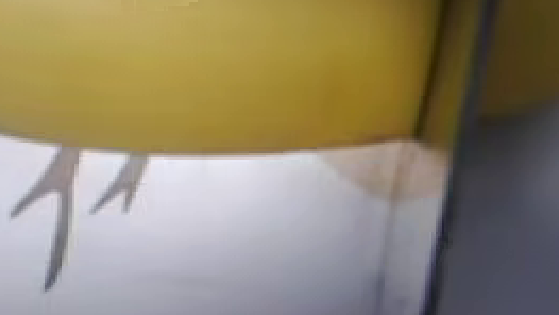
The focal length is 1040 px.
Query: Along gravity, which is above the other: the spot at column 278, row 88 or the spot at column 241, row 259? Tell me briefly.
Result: It's the spot at column 278, row 88.
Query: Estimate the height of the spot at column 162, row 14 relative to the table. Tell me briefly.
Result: It's 2.9 centimeters up.
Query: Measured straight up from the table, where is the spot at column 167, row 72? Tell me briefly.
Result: Its height is 2.8 centimeters.
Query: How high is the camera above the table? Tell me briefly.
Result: The camera is at 13.8 centimeters.
